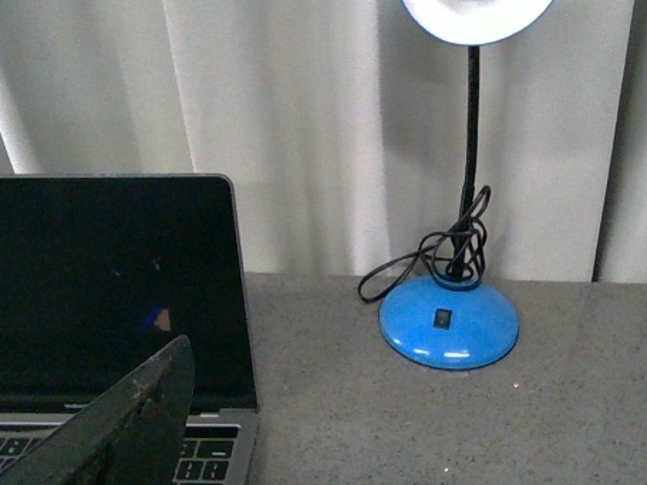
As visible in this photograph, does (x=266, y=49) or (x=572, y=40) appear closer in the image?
(x=572, y=40)

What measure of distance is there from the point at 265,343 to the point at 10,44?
372mm

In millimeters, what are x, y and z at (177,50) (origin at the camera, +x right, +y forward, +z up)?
(-133, 523, 176)

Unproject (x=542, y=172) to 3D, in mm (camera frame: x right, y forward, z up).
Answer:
(220, 551, 70)

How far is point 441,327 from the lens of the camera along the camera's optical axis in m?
0.521

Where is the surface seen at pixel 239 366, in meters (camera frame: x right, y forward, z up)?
(-0.064, 0.446, -0.095)

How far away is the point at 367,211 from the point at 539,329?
212 millimetres

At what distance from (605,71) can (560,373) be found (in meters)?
0.275

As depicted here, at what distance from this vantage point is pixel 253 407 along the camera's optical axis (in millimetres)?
476

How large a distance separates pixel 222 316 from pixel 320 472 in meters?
0.139

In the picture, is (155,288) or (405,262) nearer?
(155,288)

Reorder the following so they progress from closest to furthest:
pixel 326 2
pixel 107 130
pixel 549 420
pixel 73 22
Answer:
pixel 549 420 < pixel 326 2 < pixel 73 22 < pixel 107 130

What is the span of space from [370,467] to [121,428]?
0.388 m

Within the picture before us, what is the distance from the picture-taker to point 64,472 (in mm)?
70

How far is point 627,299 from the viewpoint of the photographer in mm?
582

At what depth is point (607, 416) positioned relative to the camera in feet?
1.495

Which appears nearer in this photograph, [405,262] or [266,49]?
[266,49]

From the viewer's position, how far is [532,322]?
56.1 centimetres

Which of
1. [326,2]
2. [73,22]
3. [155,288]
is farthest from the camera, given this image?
[73,22]

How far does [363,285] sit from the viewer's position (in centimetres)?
63.0

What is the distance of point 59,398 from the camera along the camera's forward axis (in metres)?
0.481

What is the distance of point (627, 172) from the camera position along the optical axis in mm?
545

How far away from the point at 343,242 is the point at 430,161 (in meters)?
0.134
